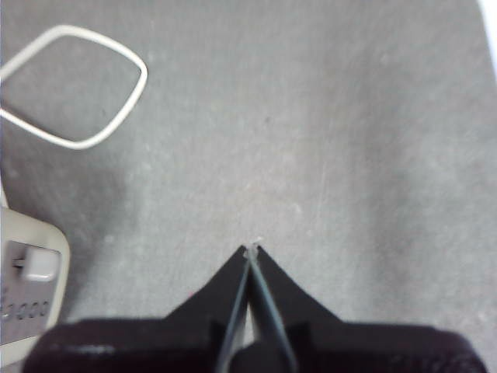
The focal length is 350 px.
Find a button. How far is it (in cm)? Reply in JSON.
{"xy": [40, 263], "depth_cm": 29.3}
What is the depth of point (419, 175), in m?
0.50
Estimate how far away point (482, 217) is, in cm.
49.6
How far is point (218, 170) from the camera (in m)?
0.47
